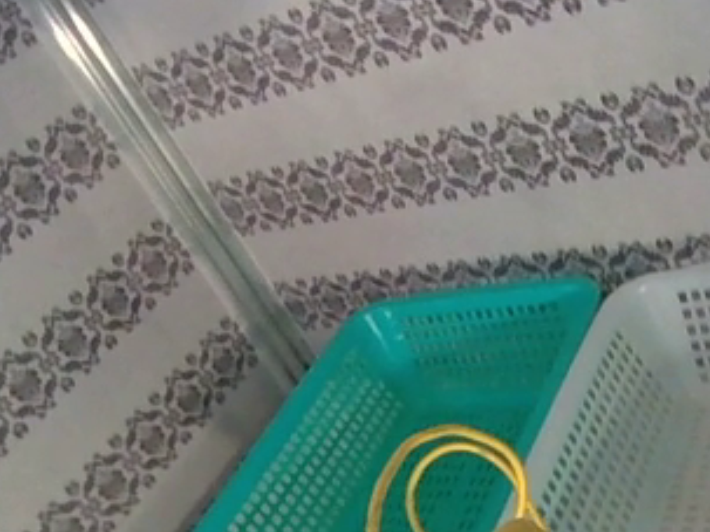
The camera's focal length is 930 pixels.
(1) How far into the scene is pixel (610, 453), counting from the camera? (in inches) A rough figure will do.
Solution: 25 inches
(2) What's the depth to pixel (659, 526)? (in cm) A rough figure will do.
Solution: 61 centimeters
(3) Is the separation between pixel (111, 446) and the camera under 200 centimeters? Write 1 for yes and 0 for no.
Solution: 1
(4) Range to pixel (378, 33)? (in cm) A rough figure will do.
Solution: 75 centimeters
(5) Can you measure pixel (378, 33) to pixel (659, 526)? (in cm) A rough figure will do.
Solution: 43 centimeters
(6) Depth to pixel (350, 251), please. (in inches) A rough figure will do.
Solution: 37 inches
